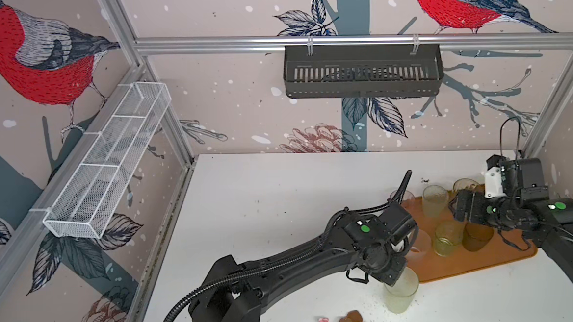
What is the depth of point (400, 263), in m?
0.727
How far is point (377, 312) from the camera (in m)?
0.884
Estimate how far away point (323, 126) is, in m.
1.190
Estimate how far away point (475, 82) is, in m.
1.065
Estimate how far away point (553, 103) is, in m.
1.082
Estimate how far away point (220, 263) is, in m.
0.483
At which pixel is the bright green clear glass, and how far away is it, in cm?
(448, 237), 99.9 cm
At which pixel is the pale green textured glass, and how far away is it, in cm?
(434, 197), 105.8 cm
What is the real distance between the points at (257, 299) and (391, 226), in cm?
28.3
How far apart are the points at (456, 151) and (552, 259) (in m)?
0.769
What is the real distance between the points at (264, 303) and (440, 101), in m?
0.886
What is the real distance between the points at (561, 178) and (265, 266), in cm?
101.8
